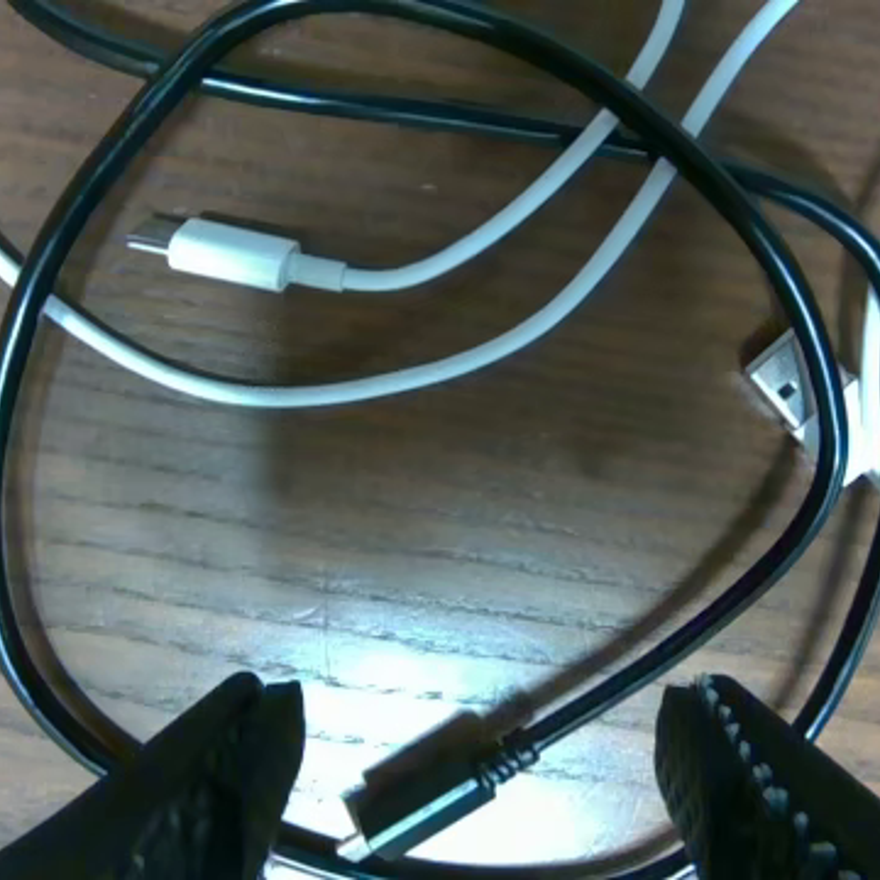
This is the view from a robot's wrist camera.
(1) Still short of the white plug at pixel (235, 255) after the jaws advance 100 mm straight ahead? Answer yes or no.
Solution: No
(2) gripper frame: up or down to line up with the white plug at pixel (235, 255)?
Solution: Up
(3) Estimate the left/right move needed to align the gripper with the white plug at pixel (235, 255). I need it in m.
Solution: Left by 0.036 m
